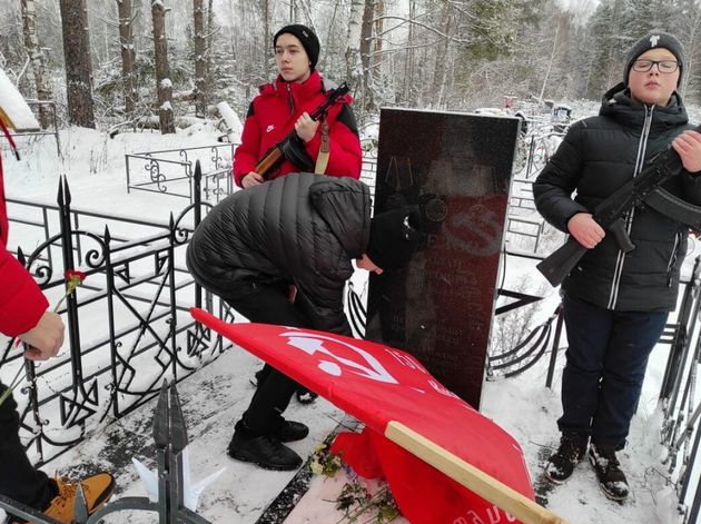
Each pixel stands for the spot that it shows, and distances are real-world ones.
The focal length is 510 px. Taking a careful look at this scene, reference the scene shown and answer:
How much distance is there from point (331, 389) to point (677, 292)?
188cm

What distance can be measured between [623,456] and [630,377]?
2.17 ft

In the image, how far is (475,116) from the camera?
96.2 inches

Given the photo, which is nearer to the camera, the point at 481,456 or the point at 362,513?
the point at 481,456

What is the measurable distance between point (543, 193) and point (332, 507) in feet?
5.71

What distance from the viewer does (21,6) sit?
12311mm

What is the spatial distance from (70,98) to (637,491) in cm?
1502

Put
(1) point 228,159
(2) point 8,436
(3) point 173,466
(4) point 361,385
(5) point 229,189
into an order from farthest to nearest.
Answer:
(1) point 228,159
(5) point 229,189
(2) point 8,436
(4) point 361,385
(3) point 173,466

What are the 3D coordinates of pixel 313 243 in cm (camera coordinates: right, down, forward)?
(-15, -8, 208)

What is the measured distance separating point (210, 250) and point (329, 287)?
55 cm

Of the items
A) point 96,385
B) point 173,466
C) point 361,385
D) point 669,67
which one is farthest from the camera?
point 96,385

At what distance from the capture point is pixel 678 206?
209cm

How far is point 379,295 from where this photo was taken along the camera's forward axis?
2941mm

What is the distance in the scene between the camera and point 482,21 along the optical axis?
1508 centimetres

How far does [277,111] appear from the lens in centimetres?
296

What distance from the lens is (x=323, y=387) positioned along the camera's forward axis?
4.35 feet

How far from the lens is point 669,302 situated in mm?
2247

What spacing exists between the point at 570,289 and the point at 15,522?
2.49 m

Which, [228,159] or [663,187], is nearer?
[663,187]

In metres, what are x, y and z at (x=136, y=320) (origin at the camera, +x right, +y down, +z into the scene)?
(-1.96, 0.54, 4.68)

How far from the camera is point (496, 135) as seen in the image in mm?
2441

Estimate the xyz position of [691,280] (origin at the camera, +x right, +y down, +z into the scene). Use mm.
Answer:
(1949, 108, 2841)
